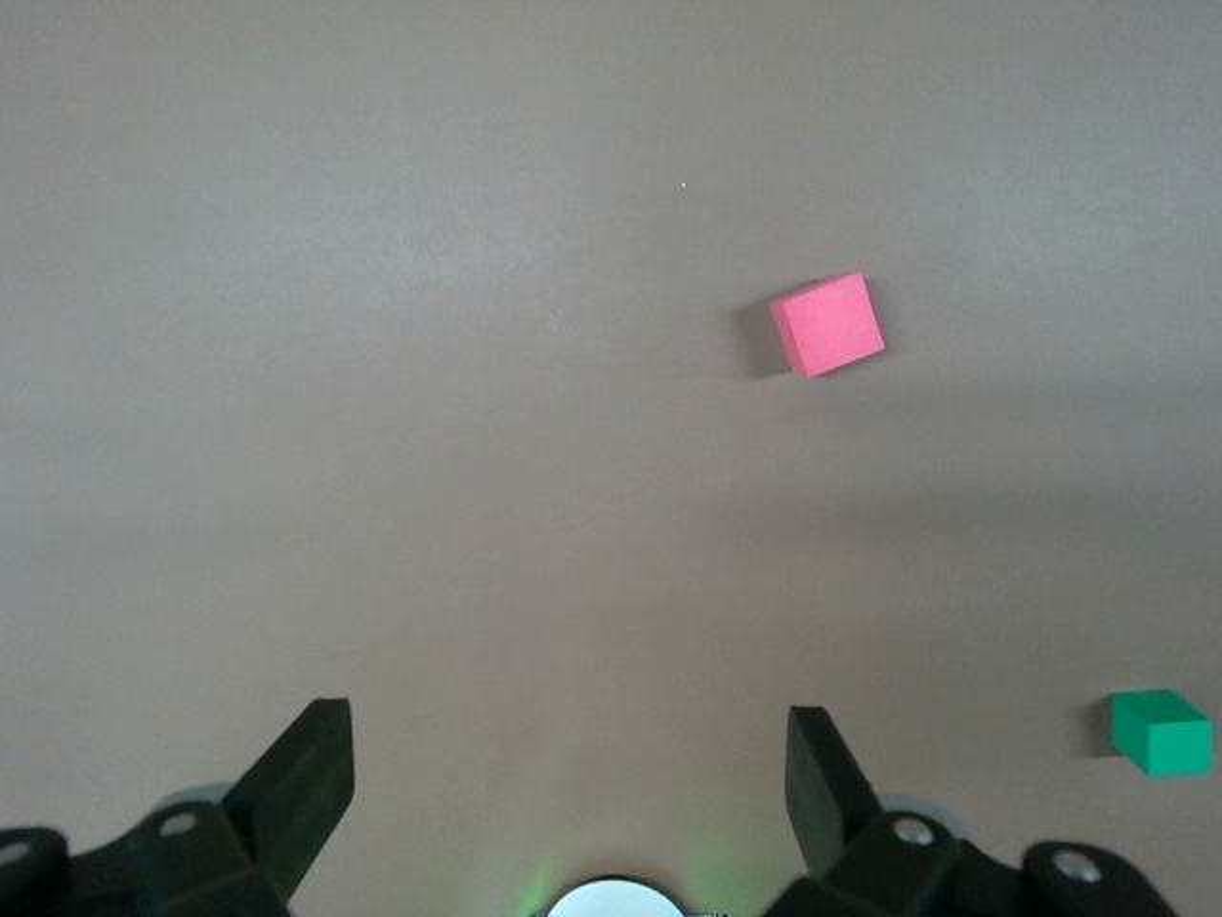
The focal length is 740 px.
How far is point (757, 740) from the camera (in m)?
0.675
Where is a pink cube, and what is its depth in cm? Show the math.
Position in the image: (825, 319)
Edges: (784, 341), (870, 311)
Size in pixels = √((870 − 784)² + (341 − 311)²) = 91 px
Actual size ≈ 6.4 cm
Depth = focal length × actual size / size in pixels = 740 × 6.4 / 91 = 52.0 cm
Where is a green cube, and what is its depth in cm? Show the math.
Position in the image: (1159, 730)
Edges: (1161, 690), (1161, 776)
Size in pixels = 776 − 690 = 86 px
Actual size ≈ 7.1 cm
Depth = focal length × actual size / size in pixels = 740 × 7.1 / 86 = 61.1 cm
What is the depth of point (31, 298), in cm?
61.9
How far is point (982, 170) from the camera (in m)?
0.563
